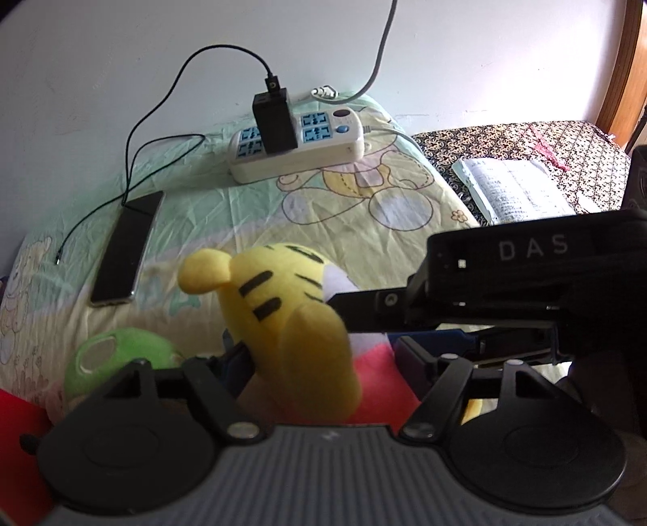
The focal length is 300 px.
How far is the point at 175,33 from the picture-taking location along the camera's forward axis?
0.961ft

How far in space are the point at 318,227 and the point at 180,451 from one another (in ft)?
0.854

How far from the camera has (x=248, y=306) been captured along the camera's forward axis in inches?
5.15

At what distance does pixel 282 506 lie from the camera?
0.039 m

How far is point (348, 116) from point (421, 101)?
28.2 centimetres

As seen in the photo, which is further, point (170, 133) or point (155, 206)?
point (170, 133)

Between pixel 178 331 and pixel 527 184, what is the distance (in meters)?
0.590

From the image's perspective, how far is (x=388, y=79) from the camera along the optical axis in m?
0.470

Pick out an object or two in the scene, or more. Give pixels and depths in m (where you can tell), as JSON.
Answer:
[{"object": "white power strip", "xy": [302, 147], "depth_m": 0.322}, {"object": "dark phone", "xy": [125, 251], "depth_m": 0.300}, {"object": "green soft toy", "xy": [117, 360]}, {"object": "cartoon-print sheet", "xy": [364, 227], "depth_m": 0.287}, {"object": "black charger", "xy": [272, 121], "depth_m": 0.284}, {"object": "yellow tiger plush", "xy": [282, 308], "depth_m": 0.127}]

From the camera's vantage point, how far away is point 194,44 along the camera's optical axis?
1.050ft

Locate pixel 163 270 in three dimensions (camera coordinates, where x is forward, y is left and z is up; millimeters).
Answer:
(287, 181, -1)

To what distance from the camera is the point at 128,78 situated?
0.314 m

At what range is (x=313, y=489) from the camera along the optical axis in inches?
1.70

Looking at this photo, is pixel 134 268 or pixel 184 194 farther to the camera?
pixel 184 194

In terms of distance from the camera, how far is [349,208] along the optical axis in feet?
1.002

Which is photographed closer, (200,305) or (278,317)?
(278,317)

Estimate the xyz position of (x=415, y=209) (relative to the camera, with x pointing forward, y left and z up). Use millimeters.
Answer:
(297, -84, 60)

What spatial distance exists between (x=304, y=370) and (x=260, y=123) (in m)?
0.264
